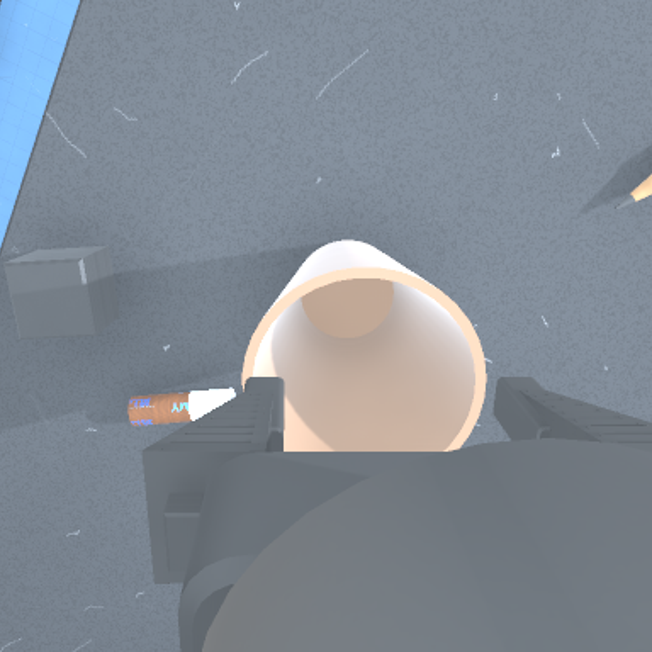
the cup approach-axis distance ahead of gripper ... 10.5 cm
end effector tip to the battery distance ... 15.9 cm
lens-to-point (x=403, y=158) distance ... 25.4 cm
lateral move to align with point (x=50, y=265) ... 12.2 cm to the left
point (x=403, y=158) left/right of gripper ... right
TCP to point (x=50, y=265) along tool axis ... 10.7 cm
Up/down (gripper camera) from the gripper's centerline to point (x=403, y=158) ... up
